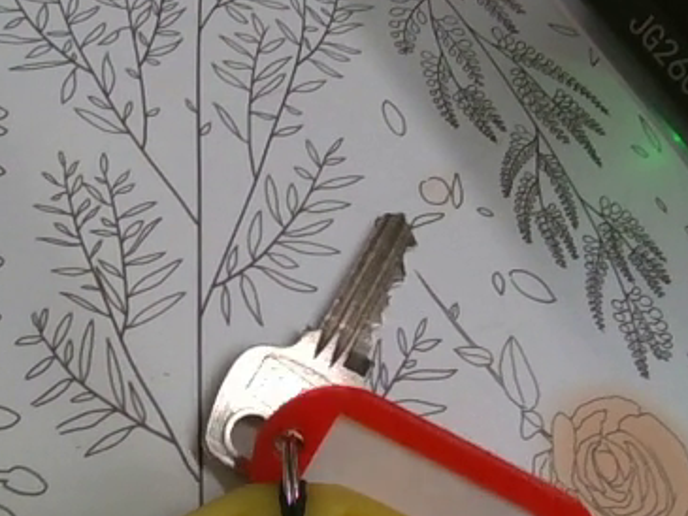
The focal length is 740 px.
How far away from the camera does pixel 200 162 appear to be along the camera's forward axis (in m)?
0.122

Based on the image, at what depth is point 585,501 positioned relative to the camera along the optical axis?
11.5 cm

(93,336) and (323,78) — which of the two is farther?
(323,78)

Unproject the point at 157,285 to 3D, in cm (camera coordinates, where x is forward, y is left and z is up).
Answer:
(11.0, 2.9, -0.4)

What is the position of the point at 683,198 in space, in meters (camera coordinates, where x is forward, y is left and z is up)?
(0.151, -0.067, 0.012)

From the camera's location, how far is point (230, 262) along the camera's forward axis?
116 millimetres

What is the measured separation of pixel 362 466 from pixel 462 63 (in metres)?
0.088

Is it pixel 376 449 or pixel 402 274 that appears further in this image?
pixel 402 274

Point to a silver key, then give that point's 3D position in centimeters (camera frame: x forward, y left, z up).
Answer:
(319, 349), at (11.3, 0.4, -1.4)

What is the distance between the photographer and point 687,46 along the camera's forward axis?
0.158m

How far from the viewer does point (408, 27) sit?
15.2cm

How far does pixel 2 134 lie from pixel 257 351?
0.054m

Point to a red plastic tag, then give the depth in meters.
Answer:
(442, 481), 0.098 meters

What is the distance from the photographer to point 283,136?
130mm

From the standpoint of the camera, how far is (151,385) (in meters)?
0.103

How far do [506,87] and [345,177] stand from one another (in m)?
0.044

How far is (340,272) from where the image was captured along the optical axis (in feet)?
0.396
